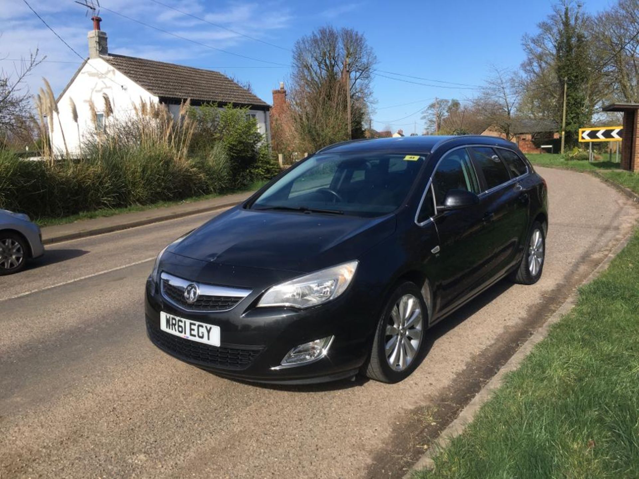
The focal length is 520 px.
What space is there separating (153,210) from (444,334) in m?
12.4

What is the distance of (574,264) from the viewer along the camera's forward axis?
7.00 meters

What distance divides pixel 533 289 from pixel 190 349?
4181mm

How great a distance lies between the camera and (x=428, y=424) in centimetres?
319

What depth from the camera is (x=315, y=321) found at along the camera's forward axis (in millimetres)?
3086

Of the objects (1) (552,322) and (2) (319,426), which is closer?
(2) (319,426)

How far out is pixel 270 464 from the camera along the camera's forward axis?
2844 millimetres

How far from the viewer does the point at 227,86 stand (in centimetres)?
3288

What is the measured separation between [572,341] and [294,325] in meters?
2.28

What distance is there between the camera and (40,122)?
13.2 m

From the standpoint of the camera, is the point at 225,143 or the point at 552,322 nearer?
the point at 552,322

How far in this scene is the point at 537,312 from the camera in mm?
5145

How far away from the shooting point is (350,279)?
126 inches

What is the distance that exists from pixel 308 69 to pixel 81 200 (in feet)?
122

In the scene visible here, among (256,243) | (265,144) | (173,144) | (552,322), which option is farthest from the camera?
(265,144)

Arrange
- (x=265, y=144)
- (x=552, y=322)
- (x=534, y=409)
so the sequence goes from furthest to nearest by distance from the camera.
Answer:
1. (x=265, y=144)
2. (x=552, y=322)
3. (x=534, y=409)

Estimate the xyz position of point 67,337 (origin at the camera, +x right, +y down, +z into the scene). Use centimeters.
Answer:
(-237, 93, 487)

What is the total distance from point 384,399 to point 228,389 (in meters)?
1.10

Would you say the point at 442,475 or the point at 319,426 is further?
the point at 319,426

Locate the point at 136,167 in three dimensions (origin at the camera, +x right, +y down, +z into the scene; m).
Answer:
(-5.53, -2.19, 15.66)

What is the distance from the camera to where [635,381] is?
3.20 m

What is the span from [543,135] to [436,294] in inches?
2621

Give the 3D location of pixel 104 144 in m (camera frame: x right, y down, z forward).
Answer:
(-6.52, -2.89, 15.70)
